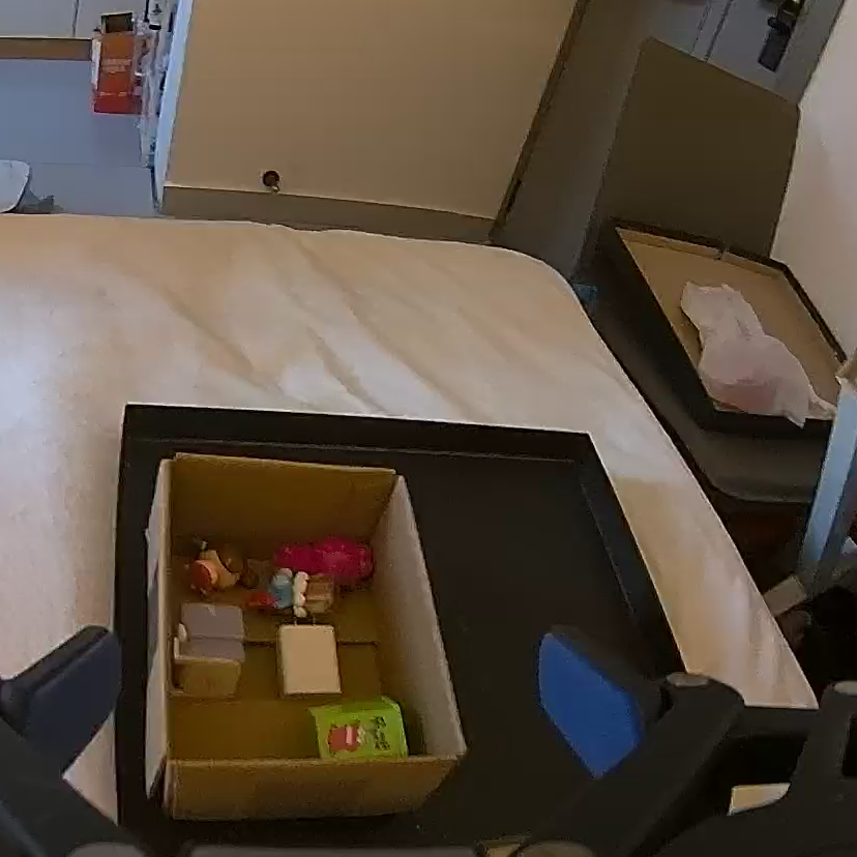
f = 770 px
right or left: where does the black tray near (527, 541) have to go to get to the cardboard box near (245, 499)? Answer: left
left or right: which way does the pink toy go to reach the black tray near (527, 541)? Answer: right
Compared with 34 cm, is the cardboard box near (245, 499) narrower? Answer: yes
